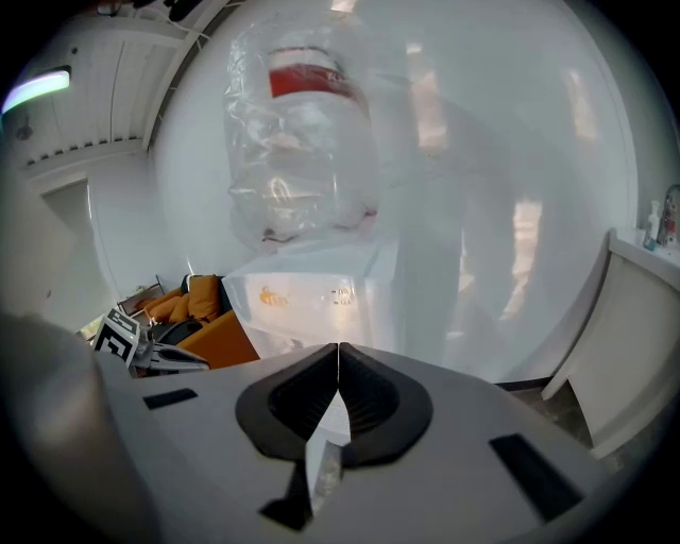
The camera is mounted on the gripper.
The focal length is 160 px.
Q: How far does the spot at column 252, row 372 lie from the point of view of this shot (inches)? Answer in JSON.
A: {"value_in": 2.2}
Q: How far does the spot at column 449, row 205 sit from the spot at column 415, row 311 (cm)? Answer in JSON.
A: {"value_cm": 35.2}
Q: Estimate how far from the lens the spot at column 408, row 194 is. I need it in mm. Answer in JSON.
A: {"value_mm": 392}
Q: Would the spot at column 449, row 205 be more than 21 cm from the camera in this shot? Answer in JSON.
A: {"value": true}
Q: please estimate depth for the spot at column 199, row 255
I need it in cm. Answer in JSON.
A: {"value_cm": 113.3}
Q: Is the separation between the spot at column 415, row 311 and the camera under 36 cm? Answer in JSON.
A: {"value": false}
